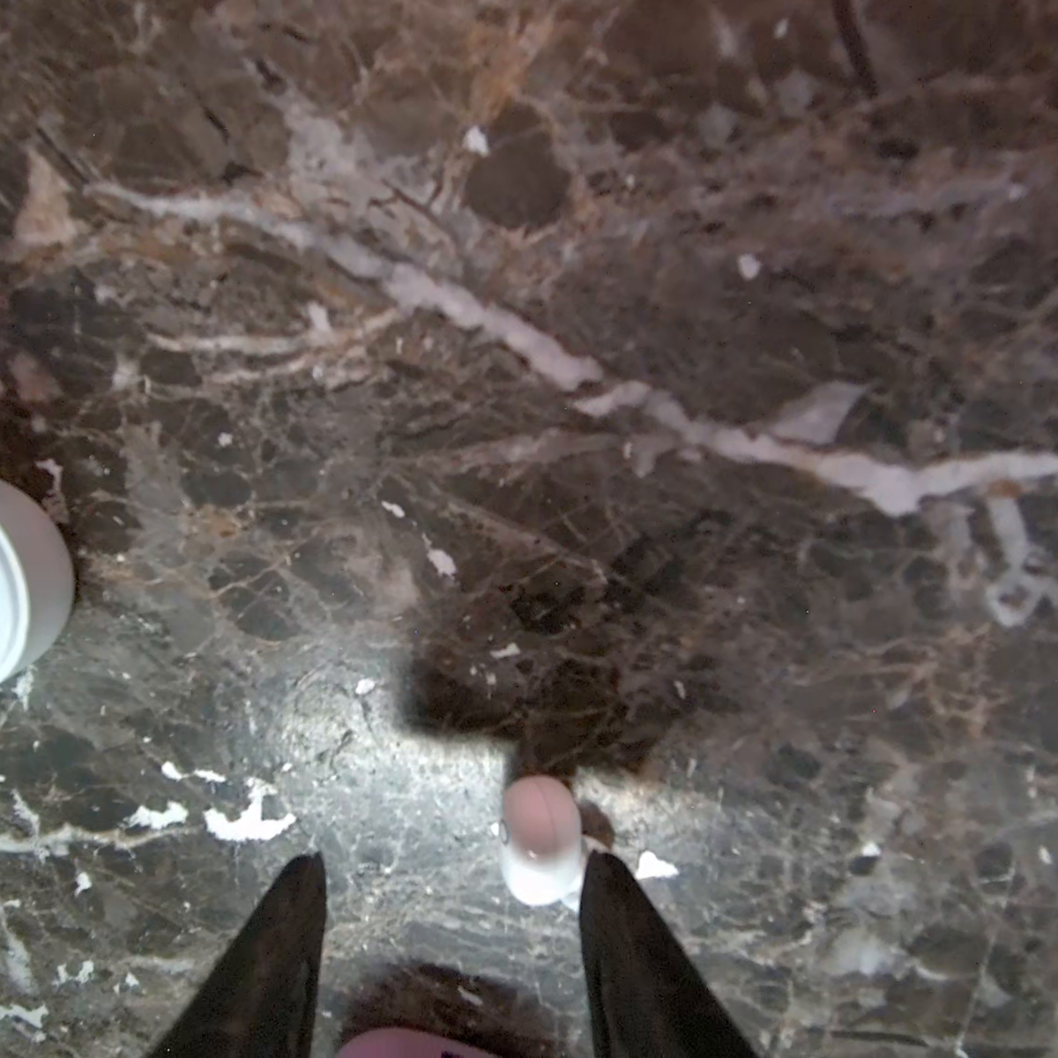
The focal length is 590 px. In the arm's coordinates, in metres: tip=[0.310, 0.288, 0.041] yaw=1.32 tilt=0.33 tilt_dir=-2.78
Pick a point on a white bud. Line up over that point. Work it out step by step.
White bud: pixel (541, 841)
Where the gripper would land: (467, 790)
Offset right in the picture: about 0.015 m
Offset up in the picture: about 0.001 m
Picture right, in the arm's axes = (cos(yaw), sin(yaw)) = (cos(1.32), sin(1.32)) = (0.248, 0.969)
Picture up, in the arm's axes = (-sin(yaw), cos(yaw)) = (-0.969, 0.248)
Move = offset right * picture right + offset up * picture up = 0.015 * (0.248, 0.969) + 0.001 * (-0.969, 0.248) = (0.003, 0.015) m
Target = tip + move = (0.310, 0.288) + (0.003, 0.015) = (0.313, 0.303) m
Length of the move = sqrt(0.003^2 + 0.015^2) = 0.015 m
Lined up before the move (within 0.02 m)? 0.015 < 0.02, so yes
